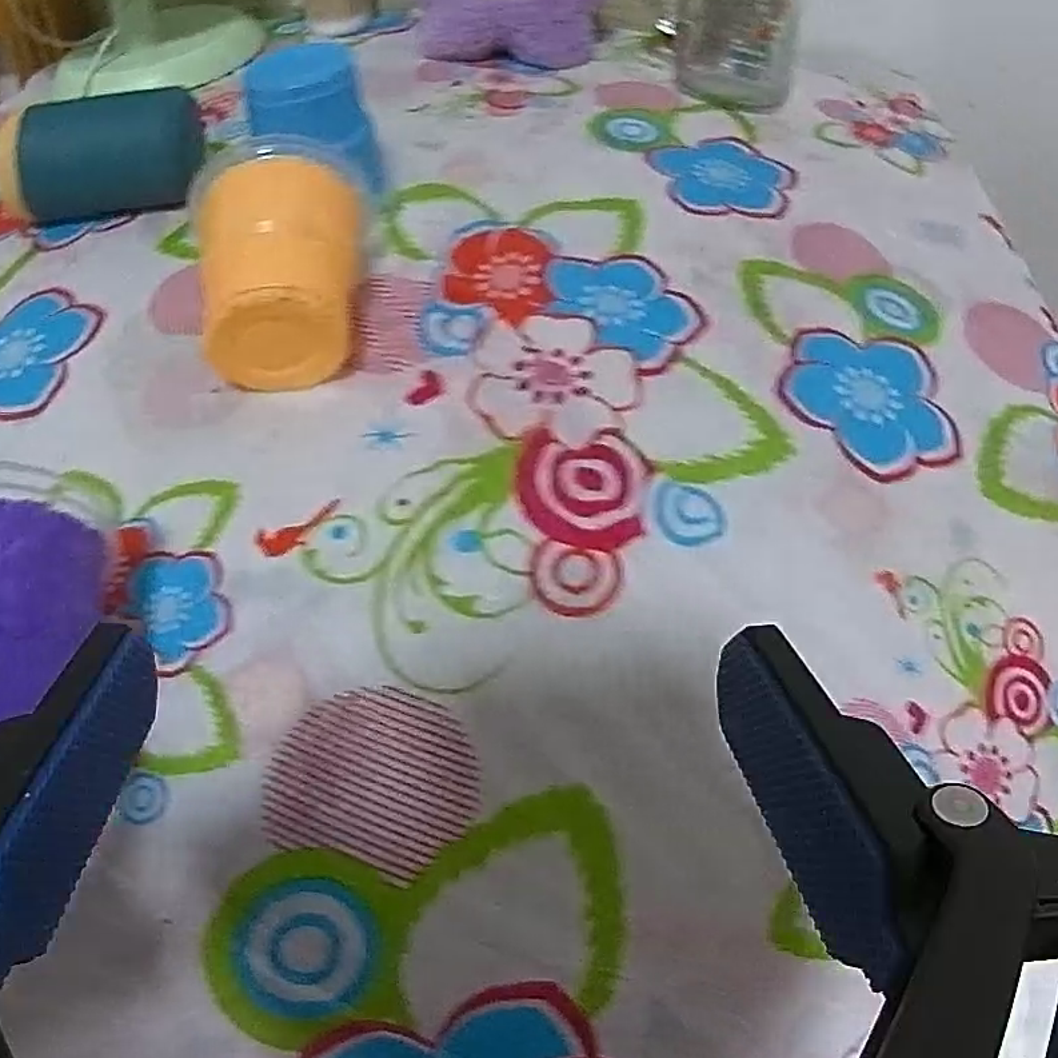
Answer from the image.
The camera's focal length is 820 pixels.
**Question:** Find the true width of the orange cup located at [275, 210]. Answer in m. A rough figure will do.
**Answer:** 0.06

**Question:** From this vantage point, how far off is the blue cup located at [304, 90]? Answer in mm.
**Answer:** 333

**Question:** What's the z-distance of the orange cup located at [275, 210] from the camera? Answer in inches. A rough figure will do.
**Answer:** 12

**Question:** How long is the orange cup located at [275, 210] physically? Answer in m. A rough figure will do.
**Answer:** 0.10

